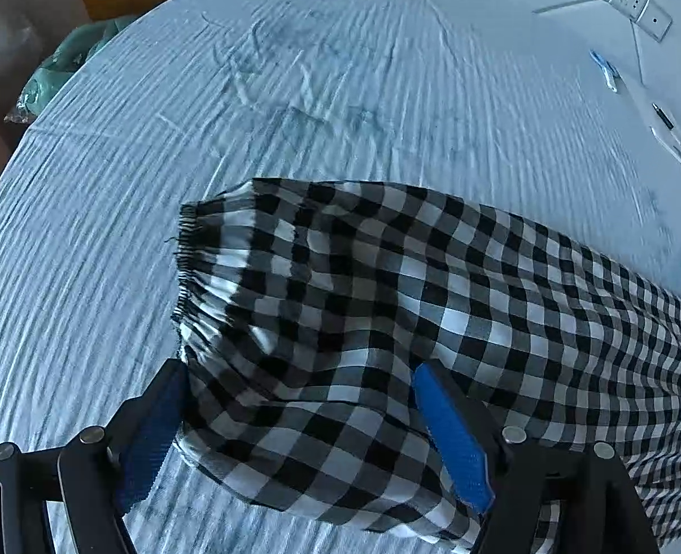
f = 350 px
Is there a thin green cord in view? no
